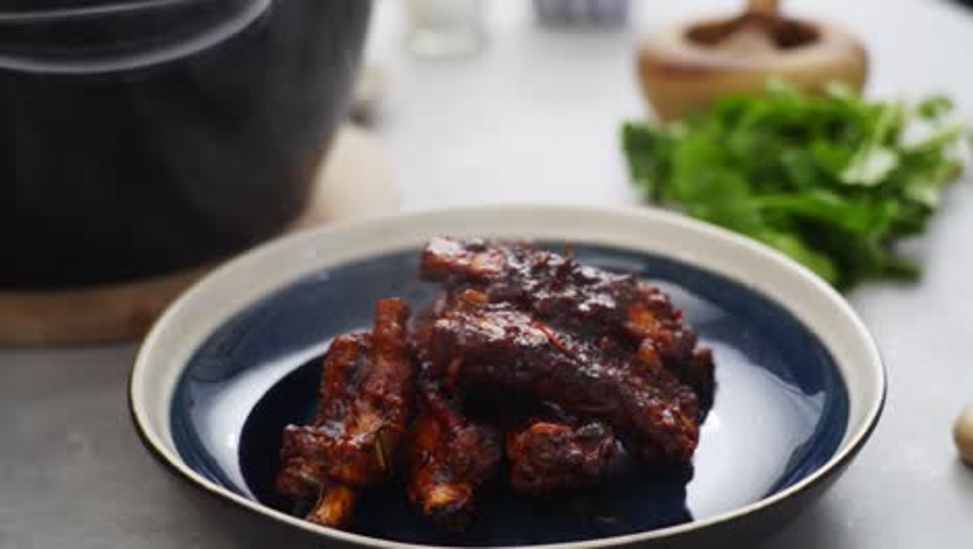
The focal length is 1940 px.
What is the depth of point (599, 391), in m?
0.681
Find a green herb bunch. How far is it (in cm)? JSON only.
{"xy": [807, 173], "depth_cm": 91.0}
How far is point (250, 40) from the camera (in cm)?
80.2
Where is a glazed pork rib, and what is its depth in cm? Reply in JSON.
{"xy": [574, 302], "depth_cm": 71.4}
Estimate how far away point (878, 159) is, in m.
0.913
